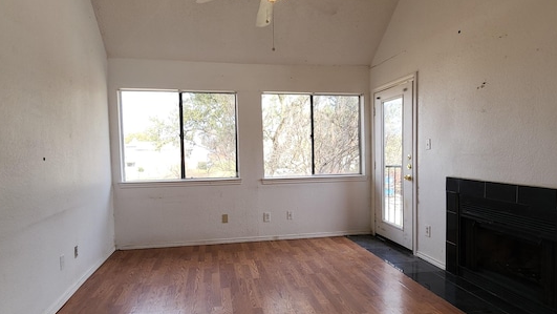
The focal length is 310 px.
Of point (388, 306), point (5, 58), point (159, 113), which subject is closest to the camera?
point (5, 58)

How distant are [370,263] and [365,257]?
0.55 feet

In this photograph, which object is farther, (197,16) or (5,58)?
(197,16)

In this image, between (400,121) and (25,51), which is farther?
(400,121)

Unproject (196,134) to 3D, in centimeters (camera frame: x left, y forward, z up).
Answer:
(110, 416, 30)

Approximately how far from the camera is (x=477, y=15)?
8.94ft

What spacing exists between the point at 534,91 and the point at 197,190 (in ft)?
11.7

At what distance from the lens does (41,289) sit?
2.25 meters

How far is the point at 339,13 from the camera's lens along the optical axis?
380cm

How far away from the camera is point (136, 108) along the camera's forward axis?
4018 mm

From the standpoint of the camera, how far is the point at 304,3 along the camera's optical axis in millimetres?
3607

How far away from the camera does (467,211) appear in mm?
2873

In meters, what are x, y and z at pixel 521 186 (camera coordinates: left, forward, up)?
(-1.83, 2.35, -0.22)

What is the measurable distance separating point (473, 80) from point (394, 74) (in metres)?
1.22

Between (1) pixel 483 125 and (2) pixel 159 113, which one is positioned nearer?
(1) pixel 483 125

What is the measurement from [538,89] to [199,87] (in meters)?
3.46

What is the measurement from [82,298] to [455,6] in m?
4.27

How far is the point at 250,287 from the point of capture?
2818mm

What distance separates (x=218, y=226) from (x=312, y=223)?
132 cm

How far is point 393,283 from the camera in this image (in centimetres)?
289

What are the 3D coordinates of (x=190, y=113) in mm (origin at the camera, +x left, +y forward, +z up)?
(1179, 4130, 574)

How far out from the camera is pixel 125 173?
404 cm

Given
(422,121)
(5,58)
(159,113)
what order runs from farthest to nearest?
(159,113) > (422,121) > (5,58)
